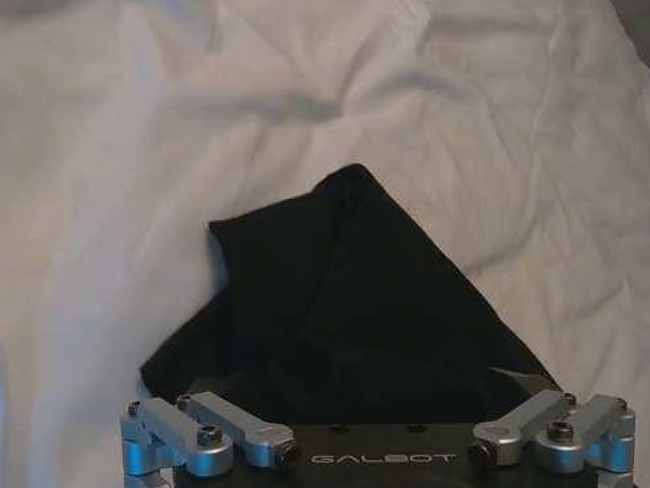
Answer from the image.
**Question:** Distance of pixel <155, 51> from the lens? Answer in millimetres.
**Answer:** 276

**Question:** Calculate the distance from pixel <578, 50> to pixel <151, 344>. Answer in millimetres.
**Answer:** 922

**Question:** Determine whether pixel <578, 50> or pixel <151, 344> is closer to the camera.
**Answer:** pixel <151, 344>

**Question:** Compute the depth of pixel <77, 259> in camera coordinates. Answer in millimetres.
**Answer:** 214

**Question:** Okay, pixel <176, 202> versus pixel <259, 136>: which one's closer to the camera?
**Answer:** pixel <176, 202>

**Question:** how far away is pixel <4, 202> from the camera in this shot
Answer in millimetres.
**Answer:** 206

